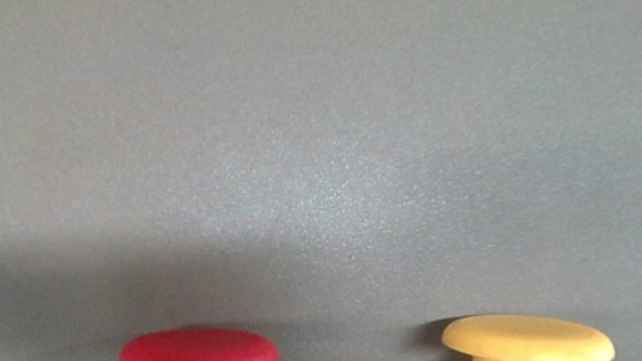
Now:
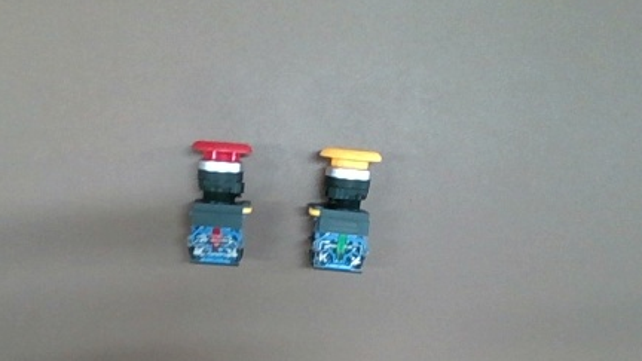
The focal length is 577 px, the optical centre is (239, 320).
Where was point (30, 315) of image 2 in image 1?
out of view
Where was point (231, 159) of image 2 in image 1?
out of view
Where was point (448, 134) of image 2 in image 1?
out of view
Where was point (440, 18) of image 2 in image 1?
out of view
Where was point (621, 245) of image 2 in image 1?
out of view
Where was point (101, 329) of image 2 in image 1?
out of view
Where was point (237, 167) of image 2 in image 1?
out of view
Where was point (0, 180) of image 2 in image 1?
out of view
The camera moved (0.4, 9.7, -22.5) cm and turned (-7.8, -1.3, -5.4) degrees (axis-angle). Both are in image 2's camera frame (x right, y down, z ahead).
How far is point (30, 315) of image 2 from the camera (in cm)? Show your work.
Match in image 1: out of view, so can't triangulate
Estimated depth ≈ 41.0 cm
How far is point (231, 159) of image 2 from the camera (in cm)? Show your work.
Match in image 1: out of view, so can't triangulate
Estimated depth ≈ 35.9 cm
